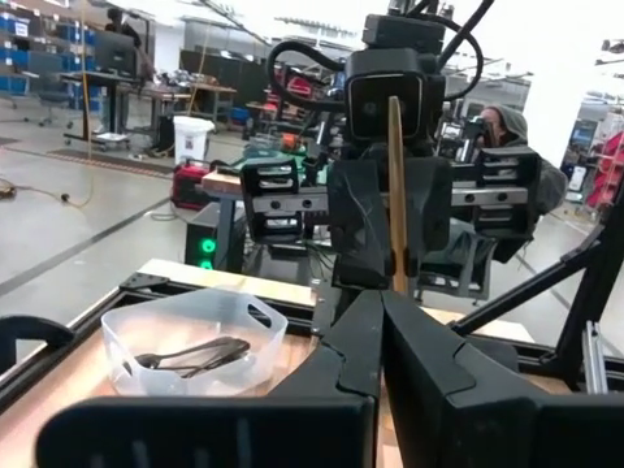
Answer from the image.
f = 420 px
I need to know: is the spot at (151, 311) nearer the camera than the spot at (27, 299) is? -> yep
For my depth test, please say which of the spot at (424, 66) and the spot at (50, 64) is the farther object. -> the spot at (50, 64)
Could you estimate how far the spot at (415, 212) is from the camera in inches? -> 8.8 inches
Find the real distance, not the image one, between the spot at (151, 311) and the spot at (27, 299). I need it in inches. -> 84.4 inches
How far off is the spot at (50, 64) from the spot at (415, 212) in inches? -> 248.7 inches
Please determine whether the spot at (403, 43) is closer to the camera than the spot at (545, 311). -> yep
